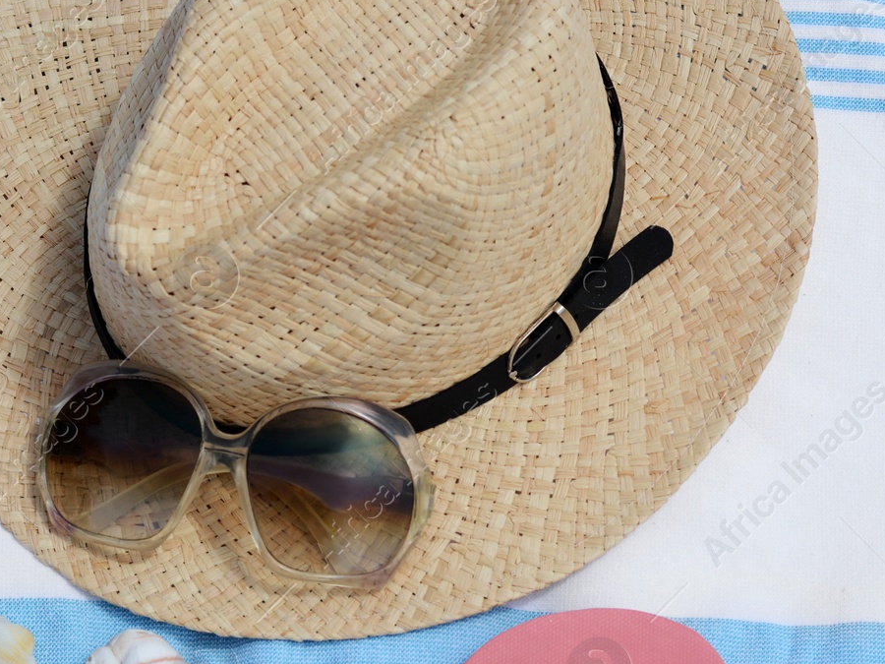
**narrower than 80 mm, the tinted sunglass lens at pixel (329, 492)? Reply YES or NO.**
YES

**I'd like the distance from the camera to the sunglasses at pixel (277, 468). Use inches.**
21.4

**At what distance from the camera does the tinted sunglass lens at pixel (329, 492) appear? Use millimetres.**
549

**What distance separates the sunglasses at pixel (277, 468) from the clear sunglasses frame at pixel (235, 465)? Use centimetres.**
1.5

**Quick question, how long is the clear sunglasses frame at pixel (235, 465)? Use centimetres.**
14.4

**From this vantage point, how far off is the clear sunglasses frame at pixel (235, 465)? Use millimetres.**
545

